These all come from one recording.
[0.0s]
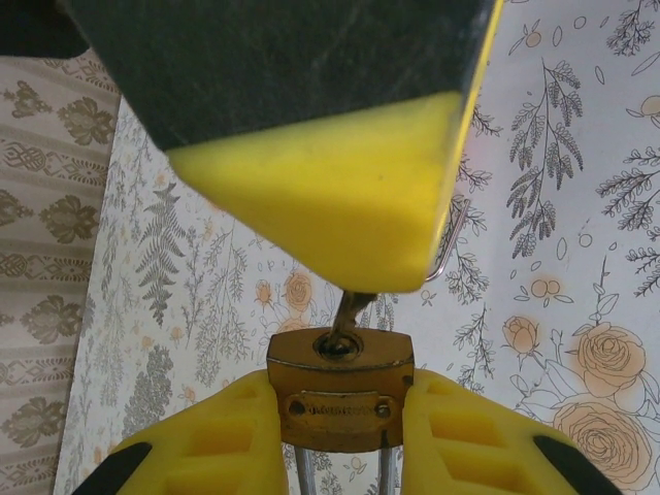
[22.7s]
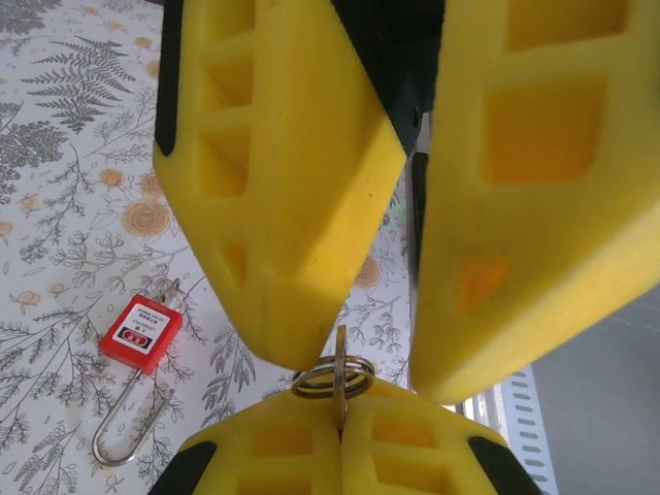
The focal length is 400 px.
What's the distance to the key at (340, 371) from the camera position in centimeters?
7.9
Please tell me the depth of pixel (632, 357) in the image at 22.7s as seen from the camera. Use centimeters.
43.8
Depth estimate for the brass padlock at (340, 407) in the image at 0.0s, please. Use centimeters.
7.8
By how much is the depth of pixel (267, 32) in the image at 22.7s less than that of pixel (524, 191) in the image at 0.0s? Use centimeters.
16.4
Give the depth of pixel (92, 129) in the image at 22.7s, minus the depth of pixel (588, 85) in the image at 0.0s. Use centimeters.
18.8
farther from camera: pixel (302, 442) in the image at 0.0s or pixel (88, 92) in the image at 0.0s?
pixel (88, 92) in the image at 0.0s
